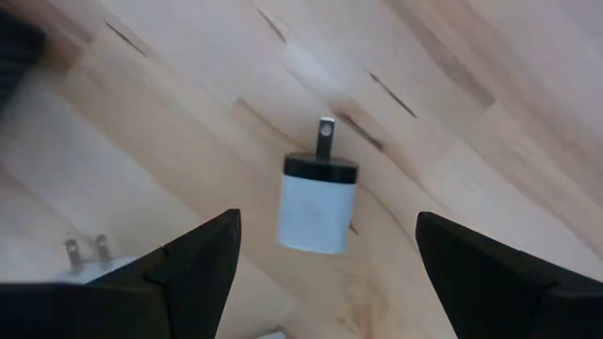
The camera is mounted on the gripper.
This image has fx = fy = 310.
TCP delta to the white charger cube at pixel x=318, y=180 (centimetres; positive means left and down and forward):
[0.4, -1.2, 1.2]
